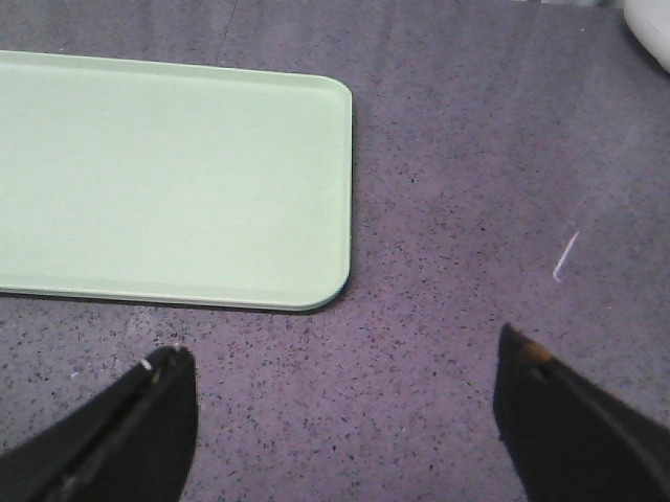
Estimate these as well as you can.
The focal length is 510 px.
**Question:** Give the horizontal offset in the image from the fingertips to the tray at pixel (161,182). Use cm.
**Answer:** left 13.4

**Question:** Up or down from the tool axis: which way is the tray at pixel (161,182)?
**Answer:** down

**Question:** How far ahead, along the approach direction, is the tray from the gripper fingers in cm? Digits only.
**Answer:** 28.2

